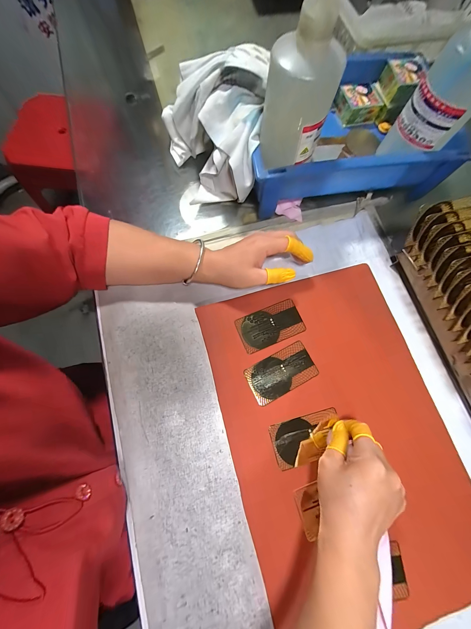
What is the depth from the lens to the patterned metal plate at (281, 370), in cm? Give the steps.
Edges: (250, 390), (310, 356)
True span parallel to the image plane ≈ 8.5 cm
Span in the image = sqrt((310 - 250)^2 + (390 - 356)^2) = 69 px
Focal length ≈ 230 px
Distance = focal length * true span / span in the image = 230 * 8.5 / 69 = 28.3 cm
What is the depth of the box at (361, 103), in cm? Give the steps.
Edges: (333, 105), (383, 105)
True span parallel to the image plane ≈ 8.1 cm
Span in the image = 383 - 333 = 50 px
Distance = focal length * true span / span in the image = 230 * 8.1 / 50 = 37.3 cm
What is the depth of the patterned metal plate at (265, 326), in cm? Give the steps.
Edges: (240, 339), (299, 314)
True span parallel to the image plane ≈ 8.5 cm
Span in the image = sqrt((299 - 240)^2 + (339 - 314)^2) = 64 px
Distance = focal length * true span / span in the image = 230 * 8.5 / 64 = 30.5 cm
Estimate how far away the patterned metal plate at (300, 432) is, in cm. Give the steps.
Edges: (269, 434), (337, 415)
True span parallel to the image plane ≈ 8.3 cm
Span in the image = sqrt((337 - 269)^2 + (434 - 415)^2) = 71 px
Distance = focal length * true span / span in the image = 230 * 8.3 / 71 = 26.9 cm
